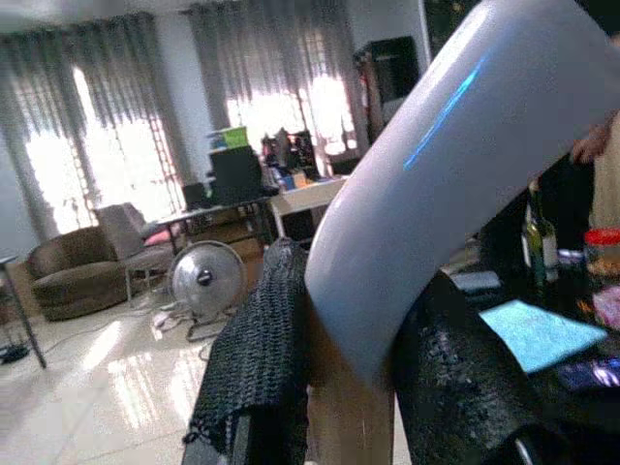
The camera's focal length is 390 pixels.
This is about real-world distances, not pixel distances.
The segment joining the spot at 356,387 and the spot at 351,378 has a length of 0.3 cm.
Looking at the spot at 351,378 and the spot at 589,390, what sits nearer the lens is the spot at 351,378.
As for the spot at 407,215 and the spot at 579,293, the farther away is the spot at 579,293.
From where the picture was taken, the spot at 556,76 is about 6.1 cm away.
